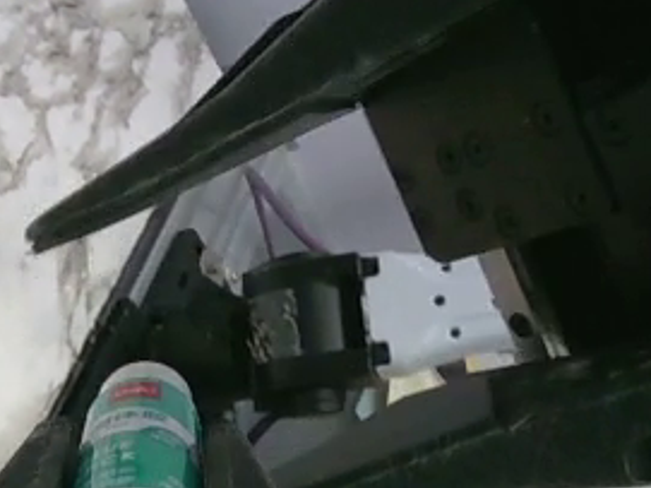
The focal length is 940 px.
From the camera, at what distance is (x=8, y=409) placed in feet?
1.47

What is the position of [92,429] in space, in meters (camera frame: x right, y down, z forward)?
(-0.034, 0.027, 0.132)

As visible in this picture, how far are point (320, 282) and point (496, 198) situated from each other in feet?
1.08

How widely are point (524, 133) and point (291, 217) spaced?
638 millimetres

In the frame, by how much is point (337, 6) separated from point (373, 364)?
361 millimetres

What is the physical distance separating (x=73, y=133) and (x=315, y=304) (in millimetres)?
181

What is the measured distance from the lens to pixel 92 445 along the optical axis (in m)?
0.12

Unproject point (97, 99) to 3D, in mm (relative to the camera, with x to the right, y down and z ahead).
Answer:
(-142, -90, 582)

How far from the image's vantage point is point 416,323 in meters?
0.50

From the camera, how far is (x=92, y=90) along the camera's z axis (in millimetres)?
579

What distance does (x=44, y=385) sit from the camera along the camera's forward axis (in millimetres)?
478

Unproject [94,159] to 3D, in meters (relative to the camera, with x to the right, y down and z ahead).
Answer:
(-0.140, -0.051, 0.566)

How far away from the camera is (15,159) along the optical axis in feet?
1.63

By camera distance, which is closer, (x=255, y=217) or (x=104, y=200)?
(x=104, y=200)

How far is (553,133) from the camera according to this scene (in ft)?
0.53

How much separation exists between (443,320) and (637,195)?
0.34 meters

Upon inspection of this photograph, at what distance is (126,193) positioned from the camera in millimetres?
150

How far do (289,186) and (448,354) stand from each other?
357 millimetres

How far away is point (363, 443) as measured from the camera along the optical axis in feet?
0.52
